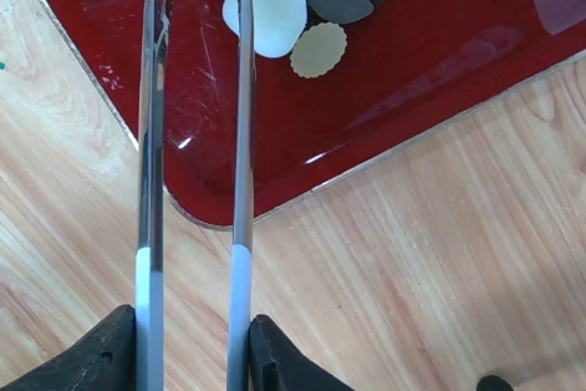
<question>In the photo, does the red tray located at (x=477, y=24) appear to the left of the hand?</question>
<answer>Nope</answer>
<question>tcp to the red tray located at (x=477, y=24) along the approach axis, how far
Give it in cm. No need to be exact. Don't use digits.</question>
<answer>Fifteen centimetres</answer>
